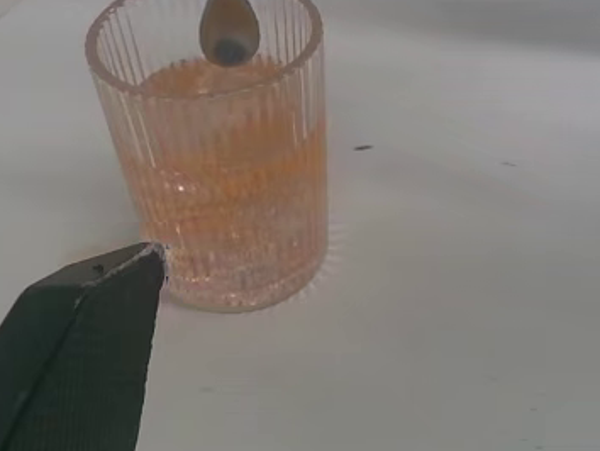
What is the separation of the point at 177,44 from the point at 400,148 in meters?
0.116

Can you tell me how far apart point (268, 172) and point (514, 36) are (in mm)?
214

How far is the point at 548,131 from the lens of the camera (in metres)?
0.293

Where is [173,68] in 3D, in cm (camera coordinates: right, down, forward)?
(-4.1, -5.1, 21.5)

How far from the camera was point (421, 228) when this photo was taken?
26.0cm

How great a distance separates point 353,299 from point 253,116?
89 millimetres

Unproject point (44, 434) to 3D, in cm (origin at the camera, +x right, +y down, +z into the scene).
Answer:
(-2.4, 2.0, 6.5)

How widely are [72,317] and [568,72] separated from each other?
30.8 centimetres

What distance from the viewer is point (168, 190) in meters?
0.195

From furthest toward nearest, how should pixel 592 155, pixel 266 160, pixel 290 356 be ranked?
pixel 592 155 → pixel 290 356 → pixel 266 160

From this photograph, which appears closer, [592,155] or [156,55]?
[156,55]

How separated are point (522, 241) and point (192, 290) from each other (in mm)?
124

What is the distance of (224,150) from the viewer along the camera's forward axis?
0.182 meters

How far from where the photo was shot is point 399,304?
23.7 cm

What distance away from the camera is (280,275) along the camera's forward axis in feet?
0.729

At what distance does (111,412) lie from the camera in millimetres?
80

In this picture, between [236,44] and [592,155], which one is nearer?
[236,44]

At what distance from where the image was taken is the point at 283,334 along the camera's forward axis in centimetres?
23.2

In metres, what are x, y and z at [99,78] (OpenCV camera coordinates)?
(-0.054, -0.040, 0.181)

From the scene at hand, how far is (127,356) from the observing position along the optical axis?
0.085 m

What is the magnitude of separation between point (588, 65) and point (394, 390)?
0.683 ft

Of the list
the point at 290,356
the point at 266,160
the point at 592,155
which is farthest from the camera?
the point at 592,155

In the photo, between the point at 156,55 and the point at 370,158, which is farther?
the point at 370,158
